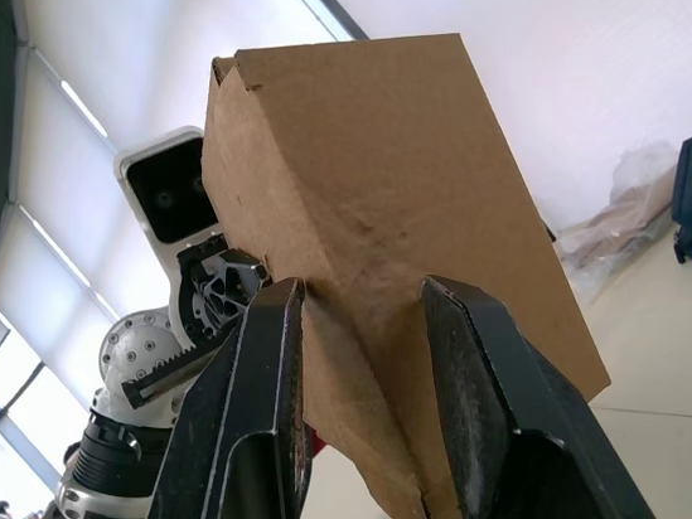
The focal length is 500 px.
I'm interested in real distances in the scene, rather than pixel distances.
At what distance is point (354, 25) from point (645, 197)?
611mm

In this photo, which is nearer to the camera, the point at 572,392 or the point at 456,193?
the point at 572,392

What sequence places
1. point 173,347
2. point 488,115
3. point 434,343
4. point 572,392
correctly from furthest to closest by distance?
point 173,347
point 488,115
point 434,343
point 572,392

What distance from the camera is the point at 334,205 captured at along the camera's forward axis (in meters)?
0.102

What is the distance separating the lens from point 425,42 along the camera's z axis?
0.124m

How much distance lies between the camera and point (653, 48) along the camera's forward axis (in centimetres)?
65.2

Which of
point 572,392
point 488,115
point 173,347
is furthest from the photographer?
point 173,347

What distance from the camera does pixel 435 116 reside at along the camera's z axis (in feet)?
0.390

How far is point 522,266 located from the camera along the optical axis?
121 millimetres

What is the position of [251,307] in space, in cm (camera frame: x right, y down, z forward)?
(-1.5, 0.8, 7.8)

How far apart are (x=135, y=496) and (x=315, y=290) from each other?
0.220 meters

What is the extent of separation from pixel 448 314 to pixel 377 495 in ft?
0.175

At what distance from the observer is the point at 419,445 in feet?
0.309

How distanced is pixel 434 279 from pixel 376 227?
0.71 inches

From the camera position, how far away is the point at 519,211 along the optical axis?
12.3 centimetres

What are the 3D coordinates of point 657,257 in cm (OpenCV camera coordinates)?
(33.9, -0.2, 54.4)

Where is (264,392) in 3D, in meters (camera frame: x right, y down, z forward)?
(-0.011, 0.017, 0.064)

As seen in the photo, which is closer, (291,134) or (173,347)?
(291,134)

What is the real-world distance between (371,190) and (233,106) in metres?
0.035

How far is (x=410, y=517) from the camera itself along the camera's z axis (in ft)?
0.328

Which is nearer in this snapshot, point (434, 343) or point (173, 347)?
point (434, 343)

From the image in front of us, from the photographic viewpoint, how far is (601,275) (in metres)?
0.600

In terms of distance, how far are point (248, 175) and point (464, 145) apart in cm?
5.3
